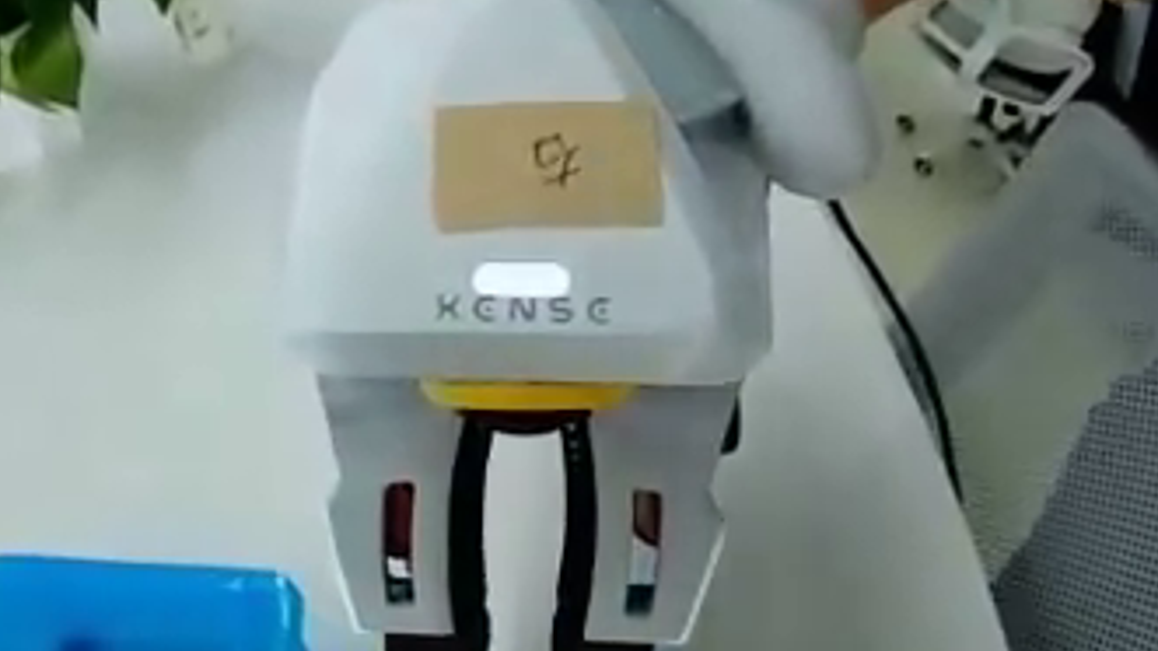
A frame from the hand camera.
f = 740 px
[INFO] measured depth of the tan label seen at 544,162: 77 millimetres
